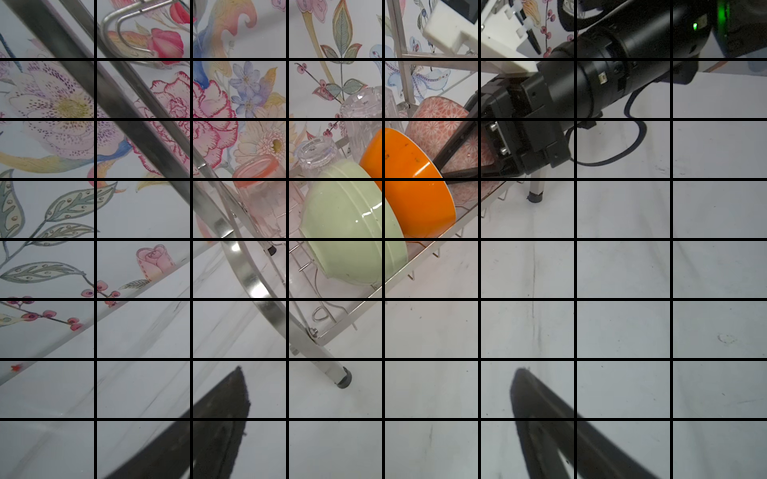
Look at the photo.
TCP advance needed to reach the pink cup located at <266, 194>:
245mm
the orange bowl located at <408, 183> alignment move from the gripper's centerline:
Right 27mm, then up 21mm
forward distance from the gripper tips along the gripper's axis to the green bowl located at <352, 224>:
128mm
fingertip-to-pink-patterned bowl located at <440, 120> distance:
223mm
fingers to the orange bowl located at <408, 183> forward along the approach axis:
159mm
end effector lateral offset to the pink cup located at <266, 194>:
Left 130mm
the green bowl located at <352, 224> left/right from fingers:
Left 18mm
